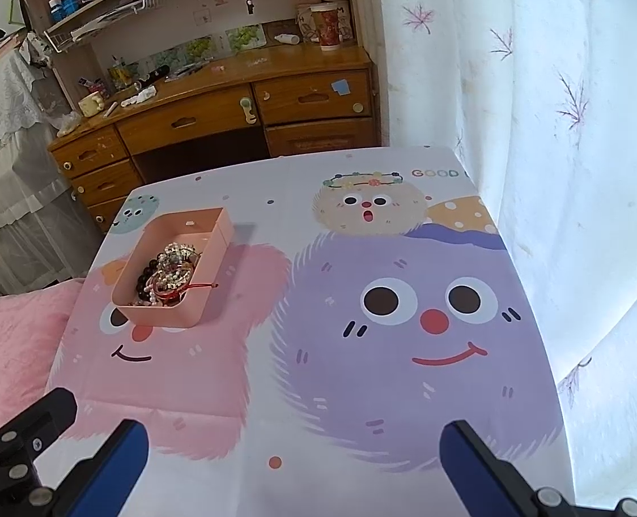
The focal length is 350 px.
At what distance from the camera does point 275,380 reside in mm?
344

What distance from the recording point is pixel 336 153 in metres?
0.639

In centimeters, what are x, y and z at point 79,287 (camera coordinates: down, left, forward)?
(4.9, 59.1, 71.3)

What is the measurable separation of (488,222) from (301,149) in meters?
0.757

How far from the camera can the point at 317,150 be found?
1.099m

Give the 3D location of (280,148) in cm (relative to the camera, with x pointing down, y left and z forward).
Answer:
(-36.3, 11.9, 109.3)

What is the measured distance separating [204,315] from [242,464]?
0.644ft

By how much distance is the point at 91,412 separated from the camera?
33.5cm

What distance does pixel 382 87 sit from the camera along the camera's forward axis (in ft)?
2.661

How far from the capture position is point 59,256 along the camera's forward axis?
1.231 metres

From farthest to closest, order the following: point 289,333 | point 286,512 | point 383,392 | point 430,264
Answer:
point 430,264
point 289,333
point 383,392
point 286,512

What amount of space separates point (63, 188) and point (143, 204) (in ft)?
3.071

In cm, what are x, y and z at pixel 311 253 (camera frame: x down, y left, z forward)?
(-0.6, 0.9, 46.4)

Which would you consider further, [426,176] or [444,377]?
[426,176]

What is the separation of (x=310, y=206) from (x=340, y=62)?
2.063 feet

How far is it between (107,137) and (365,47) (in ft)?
3.004

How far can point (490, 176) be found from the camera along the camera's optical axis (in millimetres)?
472

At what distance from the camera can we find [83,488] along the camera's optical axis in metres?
0.057

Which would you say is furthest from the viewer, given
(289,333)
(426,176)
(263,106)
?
(263,106)

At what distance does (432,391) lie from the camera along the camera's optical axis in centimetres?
31.5

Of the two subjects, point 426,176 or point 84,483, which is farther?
point 426,176

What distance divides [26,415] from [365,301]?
0.355 meters

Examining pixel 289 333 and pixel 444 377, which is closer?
pixel 444 377
